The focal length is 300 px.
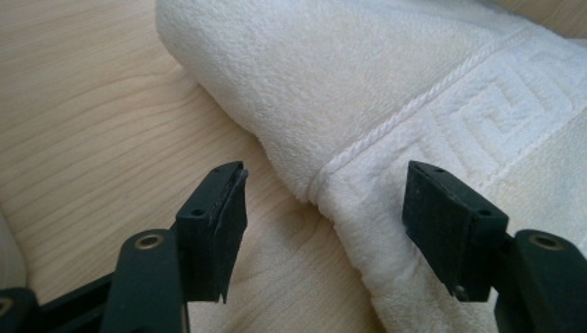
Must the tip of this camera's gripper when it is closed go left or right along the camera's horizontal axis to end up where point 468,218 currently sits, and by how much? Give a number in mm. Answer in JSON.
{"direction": "right", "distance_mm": 30}

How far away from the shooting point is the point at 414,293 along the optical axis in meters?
0.09

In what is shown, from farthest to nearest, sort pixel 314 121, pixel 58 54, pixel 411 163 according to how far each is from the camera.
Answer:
pixel 58 54
pixel 314 121
pixel 411 163

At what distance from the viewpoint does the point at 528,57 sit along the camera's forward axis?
0.14m

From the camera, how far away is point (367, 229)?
93mm

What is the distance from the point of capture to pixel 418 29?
0.436 ft

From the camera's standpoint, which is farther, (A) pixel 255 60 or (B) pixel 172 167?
(B) pixel 172 167

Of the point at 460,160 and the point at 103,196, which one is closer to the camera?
the point at 460,160

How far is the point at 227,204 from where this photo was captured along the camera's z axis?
0.08m

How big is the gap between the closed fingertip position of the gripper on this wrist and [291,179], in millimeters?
11

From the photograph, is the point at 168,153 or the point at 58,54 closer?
the point at 168,153

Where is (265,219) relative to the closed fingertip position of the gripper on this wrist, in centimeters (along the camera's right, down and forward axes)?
(-2.2, 1.6, 2.2)

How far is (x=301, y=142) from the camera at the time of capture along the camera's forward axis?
113 millimetres

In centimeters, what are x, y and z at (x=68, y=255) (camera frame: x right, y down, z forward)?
(-9.1, 3.6, 12.1)

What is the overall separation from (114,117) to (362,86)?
0.13 m

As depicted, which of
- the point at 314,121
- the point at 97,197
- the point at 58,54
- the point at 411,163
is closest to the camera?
the point at 411,163

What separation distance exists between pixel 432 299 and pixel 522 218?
4.3 centimetres

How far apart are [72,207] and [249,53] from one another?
0.337 ft

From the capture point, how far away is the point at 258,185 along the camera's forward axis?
14.4 centimetres

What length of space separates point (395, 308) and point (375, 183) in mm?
38

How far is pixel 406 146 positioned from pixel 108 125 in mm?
146

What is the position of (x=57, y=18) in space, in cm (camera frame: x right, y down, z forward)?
(-15.5, -9.7, 19.6)

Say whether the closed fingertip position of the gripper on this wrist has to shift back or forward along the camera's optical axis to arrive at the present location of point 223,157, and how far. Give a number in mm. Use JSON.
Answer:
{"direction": "forward", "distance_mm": 37}

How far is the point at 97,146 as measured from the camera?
5.85 inches

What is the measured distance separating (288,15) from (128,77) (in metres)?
0.11

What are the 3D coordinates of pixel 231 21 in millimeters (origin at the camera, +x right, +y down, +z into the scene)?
(-25, -60, 123)

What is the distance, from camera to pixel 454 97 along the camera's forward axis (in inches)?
4.36
